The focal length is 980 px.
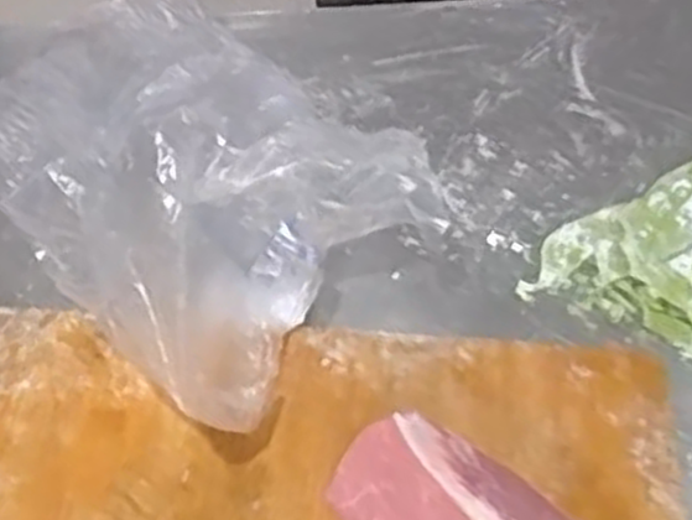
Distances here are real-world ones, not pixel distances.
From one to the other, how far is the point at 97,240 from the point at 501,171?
0.879ft

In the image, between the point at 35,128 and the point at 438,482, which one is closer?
the point at 438,482

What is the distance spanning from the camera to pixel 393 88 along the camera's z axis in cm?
66.3

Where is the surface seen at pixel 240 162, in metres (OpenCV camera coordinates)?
(-0.052, -0.048, 0.480)

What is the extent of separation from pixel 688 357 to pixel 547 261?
0.285 feet

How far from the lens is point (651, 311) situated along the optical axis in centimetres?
55.5

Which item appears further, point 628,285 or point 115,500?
point 628,285

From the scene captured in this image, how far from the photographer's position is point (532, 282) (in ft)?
1.874

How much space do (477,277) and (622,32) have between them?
23.7 centimetres

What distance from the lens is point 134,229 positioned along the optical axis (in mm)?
451

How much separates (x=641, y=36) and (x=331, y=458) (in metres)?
0.389

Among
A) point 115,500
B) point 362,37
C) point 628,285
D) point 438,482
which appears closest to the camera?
point 438,482

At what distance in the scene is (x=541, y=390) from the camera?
0.508m

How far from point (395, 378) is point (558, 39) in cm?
30.0

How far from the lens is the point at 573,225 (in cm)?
58.8

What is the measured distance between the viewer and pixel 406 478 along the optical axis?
0.439 meters

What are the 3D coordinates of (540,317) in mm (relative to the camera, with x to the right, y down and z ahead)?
(104, 30, 558)

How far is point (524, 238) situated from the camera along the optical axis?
0.591 m

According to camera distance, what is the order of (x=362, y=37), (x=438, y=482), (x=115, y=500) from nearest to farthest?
(x=438, y=482), (x=115, y=500), (x=362, y=37)

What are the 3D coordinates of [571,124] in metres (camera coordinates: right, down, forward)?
(0.142, -0.088, 0.642)

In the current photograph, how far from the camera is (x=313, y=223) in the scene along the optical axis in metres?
0.519

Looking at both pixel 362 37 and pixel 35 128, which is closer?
pixel 35 128

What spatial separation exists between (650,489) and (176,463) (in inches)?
8.67
